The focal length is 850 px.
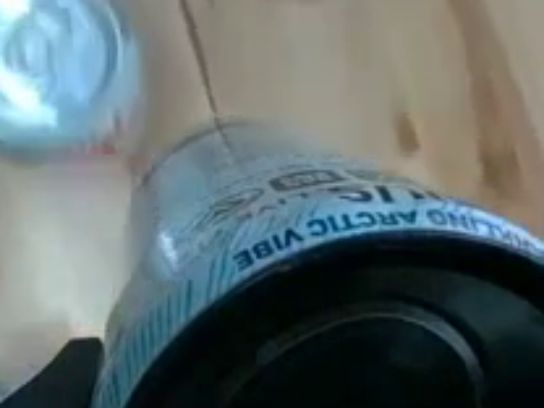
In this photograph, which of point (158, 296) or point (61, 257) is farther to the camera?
point (61, 257)

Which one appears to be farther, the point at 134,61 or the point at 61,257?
the point at 61,257

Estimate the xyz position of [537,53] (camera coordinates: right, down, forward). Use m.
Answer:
(0.126, -0.071, 0.402)

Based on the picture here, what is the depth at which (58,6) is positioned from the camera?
0.865 feet

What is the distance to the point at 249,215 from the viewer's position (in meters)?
0.087

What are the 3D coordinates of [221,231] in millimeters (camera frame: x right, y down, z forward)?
(-5, 3, 87)

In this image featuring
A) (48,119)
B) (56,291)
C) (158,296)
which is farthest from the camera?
(56,291)

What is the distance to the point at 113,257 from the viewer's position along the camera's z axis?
0.380 metres

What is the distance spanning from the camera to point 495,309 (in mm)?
77

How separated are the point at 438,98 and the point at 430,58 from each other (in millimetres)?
19

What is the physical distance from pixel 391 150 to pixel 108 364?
32.2cm

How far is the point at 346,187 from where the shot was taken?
86 millimetres

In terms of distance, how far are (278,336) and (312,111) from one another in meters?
0.320

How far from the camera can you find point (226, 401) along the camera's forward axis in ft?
0.249

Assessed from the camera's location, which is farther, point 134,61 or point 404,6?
point 404,6

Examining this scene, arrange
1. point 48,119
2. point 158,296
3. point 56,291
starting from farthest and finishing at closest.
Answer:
point 56,291
point 48,119
point 158,296

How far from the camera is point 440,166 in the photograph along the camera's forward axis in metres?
0.397

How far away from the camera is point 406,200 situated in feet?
0.261

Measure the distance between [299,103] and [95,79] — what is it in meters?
0.143

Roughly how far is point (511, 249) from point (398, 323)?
12mm

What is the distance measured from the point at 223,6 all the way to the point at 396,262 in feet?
1.079

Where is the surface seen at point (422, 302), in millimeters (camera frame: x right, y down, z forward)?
(14, 9, 77)

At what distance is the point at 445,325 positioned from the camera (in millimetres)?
77
